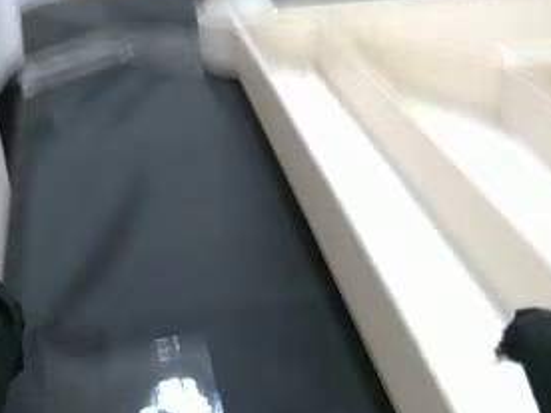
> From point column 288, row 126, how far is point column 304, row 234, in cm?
6.7 cm.
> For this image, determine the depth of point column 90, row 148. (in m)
0.440 m.
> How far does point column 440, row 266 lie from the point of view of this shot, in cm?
30.5 cm.
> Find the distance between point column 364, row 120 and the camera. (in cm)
42.0 cm.
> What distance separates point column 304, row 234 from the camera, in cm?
34.5 cm.
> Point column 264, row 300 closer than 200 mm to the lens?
Nope.
